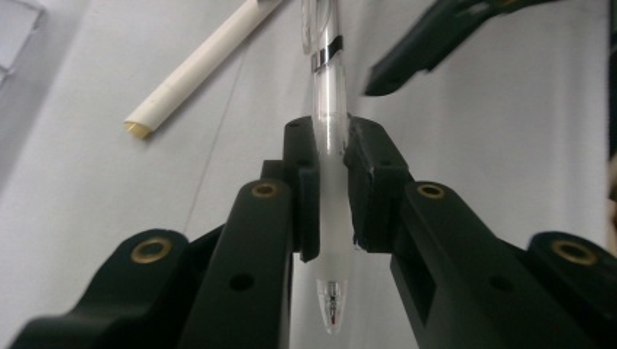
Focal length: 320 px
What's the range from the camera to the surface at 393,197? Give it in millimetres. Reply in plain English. 84 mm.
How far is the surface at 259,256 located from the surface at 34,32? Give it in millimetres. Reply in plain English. Somewhere around 198 mm.
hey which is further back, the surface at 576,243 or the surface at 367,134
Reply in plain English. The surface at 367,134 is the more distant one.
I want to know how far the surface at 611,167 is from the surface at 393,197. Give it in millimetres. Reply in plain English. Best guess: 159 mm.
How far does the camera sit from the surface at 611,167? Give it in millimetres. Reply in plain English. 165 mm, roughly.
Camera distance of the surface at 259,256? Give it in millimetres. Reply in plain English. Its depth is about 61 mm.
